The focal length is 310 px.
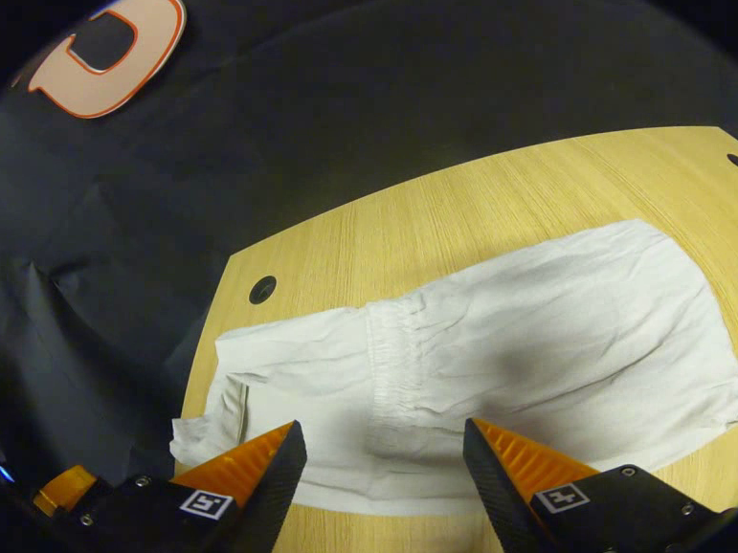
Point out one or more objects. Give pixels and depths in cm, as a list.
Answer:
- white trousers [547, 347]: 19.6 cm
- wooden table [526, 185]: 37.7 cm

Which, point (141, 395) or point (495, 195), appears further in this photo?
point (141, 395)

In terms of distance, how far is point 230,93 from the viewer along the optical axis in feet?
1.028

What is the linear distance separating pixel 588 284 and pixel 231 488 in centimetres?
28.0

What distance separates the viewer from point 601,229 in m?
0.236

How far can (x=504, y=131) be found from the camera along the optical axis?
0.406 metres

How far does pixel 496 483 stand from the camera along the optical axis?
0.265ft

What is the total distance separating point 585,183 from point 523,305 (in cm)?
26.5

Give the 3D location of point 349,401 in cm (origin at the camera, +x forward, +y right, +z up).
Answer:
(27.3, -1.9, -13.6)

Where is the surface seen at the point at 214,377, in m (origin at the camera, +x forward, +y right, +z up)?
(0.401, -0.236, -0.170)

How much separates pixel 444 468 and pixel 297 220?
1.685 ft

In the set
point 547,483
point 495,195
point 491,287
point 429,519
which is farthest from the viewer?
point 495,195

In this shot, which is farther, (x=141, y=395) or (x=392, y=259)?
(x=141, y=395)

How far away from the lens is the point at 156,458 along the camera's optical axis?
44.6cm

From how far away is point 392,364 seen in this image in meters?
0.244

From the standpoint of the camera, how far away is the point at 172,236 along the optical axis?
520 mm

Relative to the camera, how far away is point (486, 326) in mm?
236

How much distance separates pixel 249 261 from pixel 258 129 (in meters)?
0.319
